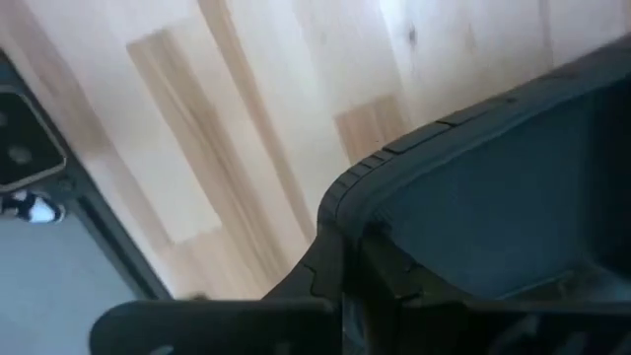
Q: Tell me: the spot at (115, 66) or the spot at (406, 221), which is nearer the camera?
A: the spot at (406, 221)
Q: Which one is closer up, the spot at (382, 319) or the spot at (493, 120)?
A: the spot at (382, 319)
Q: Could you estimate how far the spot at (145, 280) is from the camera?
A: 20.5cm
Q: what depth is the spot at (407, 74) at
A: 18.1cm
Q: Depth to the spot at (272, 116), please.
A: 18.1cm
Q: Please estimate how far the spot at (407, 74) lies from the spot at (493, 120).
A: 9.1cm
Q: In three-dimensional space, how far apart are the spot at (115, 66) and the spot at (406, 221)?
A: 16.3cm
